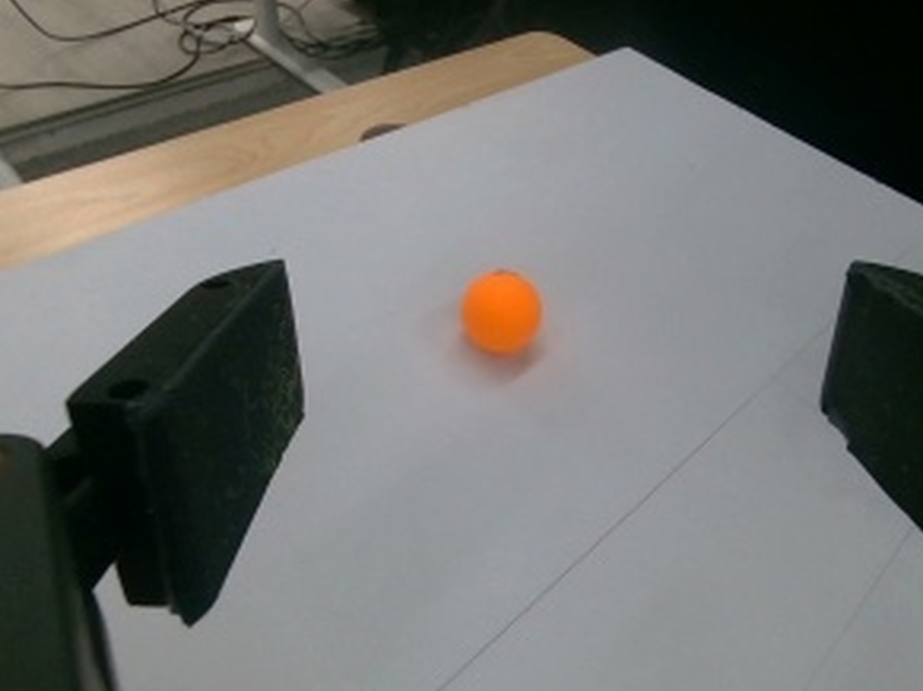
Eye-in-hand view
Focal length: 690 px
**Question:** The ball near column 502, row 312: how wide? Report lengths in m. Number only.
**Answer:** 0.038

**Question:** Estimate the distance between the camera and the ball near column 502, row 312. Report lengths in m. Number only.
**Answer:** 0.325

